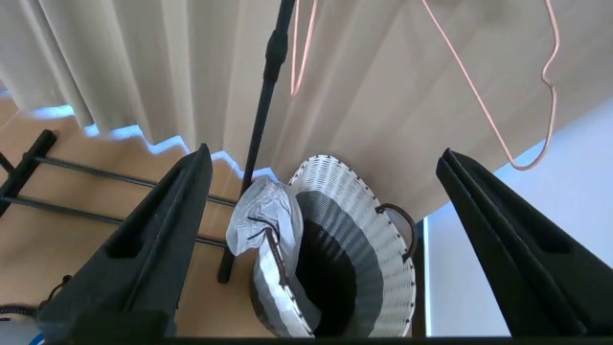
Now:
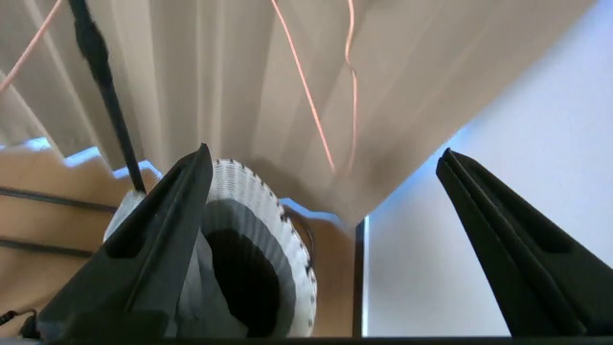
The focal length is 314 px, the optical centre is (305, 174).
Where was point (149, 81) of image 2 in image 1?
[258, 82]
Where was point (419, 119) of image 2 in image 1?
[503, 126]
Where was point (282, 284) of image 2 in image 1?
[360, 274]
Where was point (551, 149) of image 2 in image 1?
out of view
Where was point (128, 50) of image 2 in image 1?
[248, 53]
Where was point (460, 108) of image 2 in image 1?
[547, 118]
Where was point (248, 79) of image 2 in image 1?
[347, 83]
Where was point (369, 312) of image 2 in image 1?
[433, 306]
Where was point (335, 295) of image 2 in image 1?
hidden
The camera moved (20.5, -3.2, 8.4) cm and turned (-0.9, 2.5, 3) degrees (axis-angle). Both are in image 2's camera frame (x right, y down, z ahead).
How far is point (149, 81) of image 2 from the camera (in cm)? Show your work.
Same point in image 1: (258, 82)
Lens distortion: small
With the camera's turn undone = (258, 82) rotated by (0.9, -2.5, -3) degrees = (239, 79)
Shift in x = 239 - 149 = 90 px
Pixels from centre = 239 - 305 = -66 px
Depth = (focal length * move right - pixels from centre * move ahead) / shift = (314 * 20.5 - (-66) * 8.4) / 90 = (6437 - (-554.4)) / 90 = 6991.4 / 90 = 77.7 cm
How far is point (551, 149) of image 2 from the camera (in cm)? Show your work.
Same point in image 1: out of view, so can't triangulate
Estimated depth ≈ 54.7 cm
